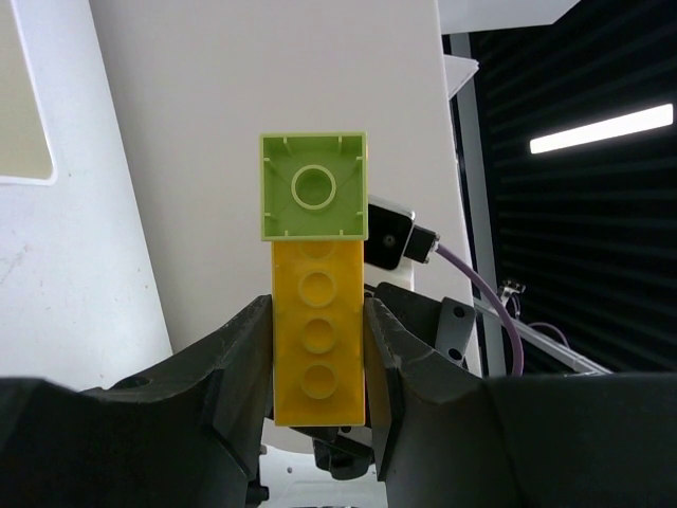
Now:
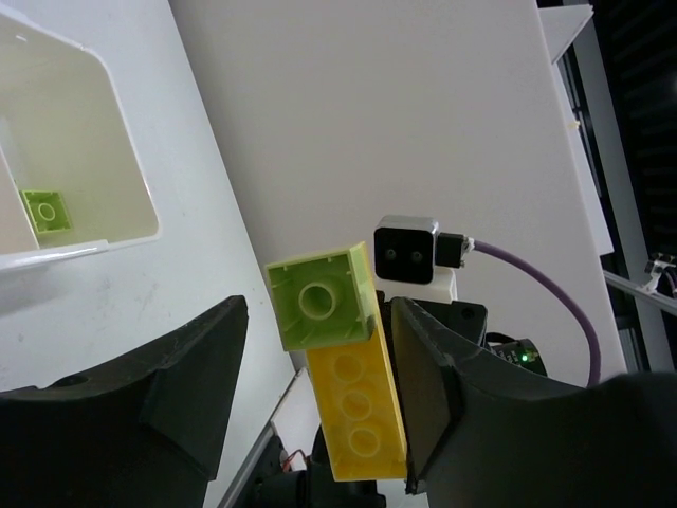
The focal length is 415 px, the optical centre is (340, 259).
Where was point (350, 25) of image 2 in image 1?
[274, 20]
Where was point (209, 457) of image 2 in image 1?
on the gripper
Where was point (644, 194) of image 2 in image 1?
[499, 233]
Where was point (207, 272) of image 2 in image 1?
[90, 244]
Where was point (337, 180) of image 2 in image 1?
[243, 170]
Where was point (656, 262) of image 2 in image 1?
[505, 288]
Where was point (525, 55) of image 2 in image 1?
[429, 85]
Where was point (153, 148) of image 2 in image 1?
[39, 93]
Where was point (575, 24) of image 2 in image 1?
[464, 75]
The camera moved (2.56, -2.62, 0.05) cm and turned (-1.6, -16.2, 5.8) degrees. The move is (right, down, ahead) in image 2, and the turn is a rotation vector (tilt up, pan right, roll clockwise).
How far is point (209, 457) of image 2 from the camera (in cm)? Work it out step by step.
Same point in image 1: it moves with the camera, so can't triangulate
Depth ≈ 10.4 cm
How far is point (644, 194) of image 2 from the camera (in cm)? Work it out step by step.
Same point in image 1: (499, 233)
Lens distortion: small
Without the rotation = (499, 233) rotated by (1.6, 16.2, -5.8) degrees = (650, 190)
Parallax in x = 650 − 644 = 6 px, too small to triangulate
Depth ≈ 370.7 cm
